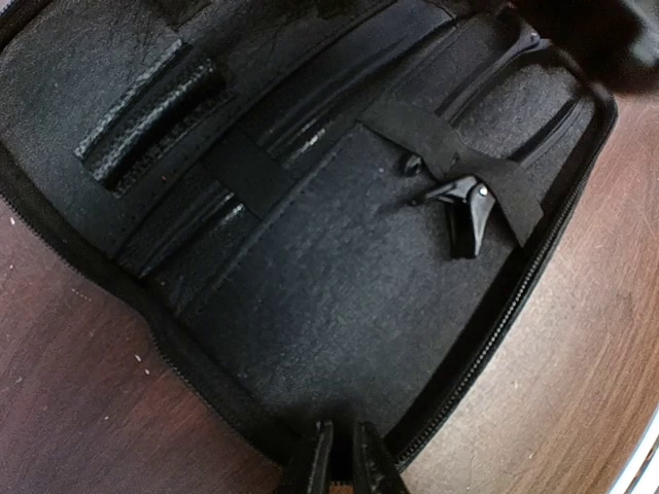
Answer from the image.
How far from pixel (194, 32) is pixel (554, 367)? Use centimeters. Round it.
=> 19 centimeters
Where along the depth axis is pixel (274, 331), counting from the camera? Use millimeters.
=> 106 millimeters
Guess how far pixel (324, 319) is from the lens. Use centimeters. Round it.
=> 11 centimeters
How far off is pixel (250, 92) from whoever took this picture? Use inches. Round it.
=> 4 inches
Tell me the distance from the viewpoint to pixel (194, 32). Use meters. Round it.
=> 0.10 meters
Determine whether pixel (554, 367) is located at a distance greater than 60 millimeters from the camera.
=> Yes
